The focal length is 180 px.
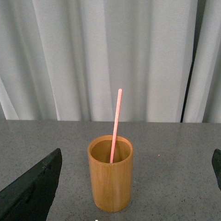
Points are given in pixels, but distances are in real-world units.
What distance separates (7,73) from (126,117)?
16.37 inches

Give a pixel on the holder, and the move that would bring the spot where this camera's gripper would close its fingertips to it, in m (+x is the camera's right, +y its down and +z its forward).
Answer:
(110, 185), offset (-0.012, 0.104, 0.214)

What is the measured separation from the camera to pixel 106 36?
49.8cm

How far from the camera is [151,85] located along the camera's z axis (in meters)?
0.577

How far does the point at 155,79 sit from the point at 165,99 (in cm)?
7.6

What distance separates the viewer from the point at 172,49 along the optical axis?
505mm

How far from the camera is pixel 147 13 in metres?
0.497

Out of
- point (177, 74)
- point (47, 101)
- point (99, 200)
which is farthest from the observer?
point (47, 101)

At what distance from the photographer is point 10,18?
53.3 centimetres

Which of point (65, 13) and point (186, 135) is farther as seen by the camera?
point (186, 135)

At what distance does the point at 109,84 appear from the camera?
0.577 meters

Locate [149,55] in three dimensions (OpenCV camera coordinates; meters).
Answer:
(0.116, -0.161, 0.534)

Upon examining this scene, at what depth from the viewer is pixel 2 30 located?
0.531m

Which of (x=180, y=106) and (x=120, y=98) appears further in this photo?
(x=180, y=106)

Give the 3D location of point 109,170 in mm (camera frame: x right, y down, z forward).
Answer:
(-1, 99, 298)

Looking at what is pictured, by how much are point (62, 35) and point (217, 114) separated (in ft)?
1.853

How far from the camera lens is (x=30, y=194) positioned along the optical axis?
7.1 centimetres

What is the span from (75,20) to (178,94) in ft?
1.246
